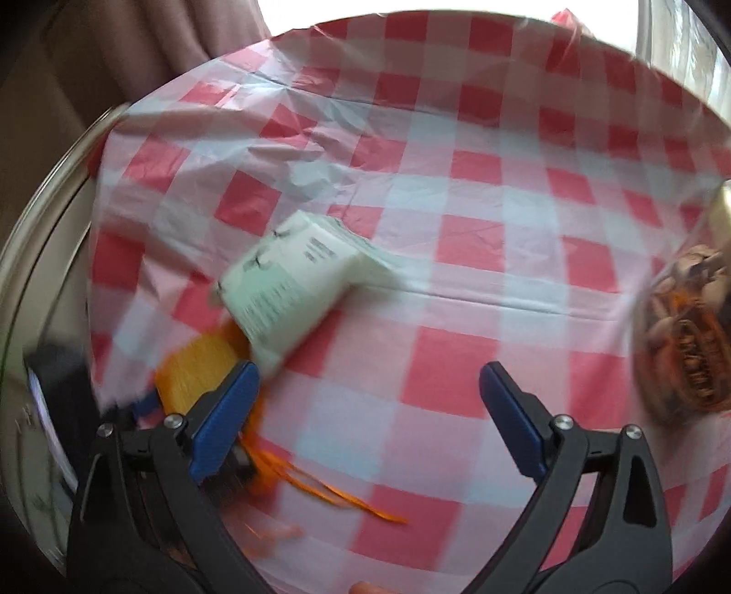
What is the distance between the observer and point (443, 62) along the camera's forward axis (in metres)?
0.271

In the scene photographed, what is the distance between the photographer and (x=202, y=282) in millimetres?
242

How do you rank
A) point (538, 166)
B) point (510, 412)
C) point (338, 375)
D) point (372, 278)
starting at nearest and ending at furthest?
point (510, 412) → point (338, 375) → point (372, 278) → point (538, 166)

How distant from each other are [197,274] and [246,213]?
7.8 cm

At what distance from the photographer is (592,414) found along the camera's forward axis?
0.129 metres

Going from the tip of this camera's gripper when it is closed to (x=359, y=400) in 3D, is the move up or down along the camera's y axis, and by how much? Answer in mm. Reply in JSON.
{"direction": "down", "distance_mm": 37}

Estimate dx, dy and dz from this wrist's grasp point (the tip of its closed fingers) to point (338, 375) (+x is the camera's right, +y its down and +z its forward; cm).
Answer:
(-2.2, 2.4, 5.2)

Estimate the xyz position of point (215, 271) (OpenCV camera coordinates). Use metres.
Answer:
(-0.151, -0.014, 0.248)

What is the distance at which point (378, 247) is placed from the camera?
233 mm

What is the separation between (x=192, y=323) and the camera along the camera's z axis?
0.225 metres

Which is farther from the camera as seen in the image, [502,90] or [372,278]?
[502,90]

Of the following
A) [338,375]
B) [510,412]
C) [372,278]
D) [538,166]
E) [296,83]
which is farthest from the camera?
[296,83]

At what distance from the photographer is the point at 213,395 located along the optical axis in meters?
0.079

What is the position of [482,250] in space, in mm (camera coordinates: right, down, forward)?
(91, -28, 213)

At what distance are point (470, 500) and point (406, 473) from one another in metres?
0.044

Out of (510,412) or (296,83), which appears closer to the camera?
(510,412)

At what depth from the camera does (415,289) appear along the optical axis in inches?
8.11

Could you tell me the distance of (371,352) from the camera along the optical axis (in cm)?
18.6

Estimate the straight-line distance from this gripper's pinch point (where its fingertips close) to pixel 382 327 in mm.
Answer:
66

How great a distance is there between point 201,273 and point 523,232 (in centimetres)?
30.1

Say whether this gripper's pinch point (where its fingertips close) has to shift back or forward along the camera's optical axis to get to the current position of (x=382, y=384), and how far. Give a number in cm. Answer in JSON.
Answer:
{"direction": "forward", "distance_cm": 4.4}

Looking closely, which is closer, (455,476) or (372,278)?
(455,476)

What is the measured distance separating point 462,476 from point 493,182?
0.260m

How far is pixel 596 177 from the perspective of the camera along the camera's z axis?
0.239 meters

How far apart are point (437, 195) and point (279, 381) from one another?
0.701 feet

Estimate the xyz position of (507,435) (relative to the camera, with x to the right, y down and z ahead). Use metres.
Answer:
(0.047, 0.051, 0.078)

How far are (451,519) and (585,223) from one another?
27.1 cm
